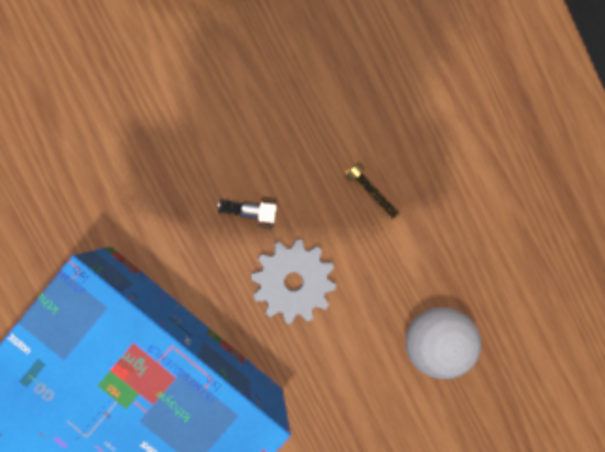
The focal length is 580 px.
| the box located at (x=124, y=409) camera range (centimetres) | 25.8 |
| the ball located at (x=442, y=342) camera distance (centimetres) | 30.7 |
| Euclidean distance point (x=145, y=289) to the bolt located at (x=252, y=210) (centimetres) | 7.3 |
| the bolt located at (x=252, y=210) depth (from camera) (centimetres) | 32.2 |
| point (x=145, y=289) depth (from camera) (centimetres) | 29.9 |
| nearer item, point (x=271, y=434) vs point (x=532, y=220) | point (x=271, y=434) |
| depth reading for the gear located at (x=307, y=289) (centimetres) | 33.0 |
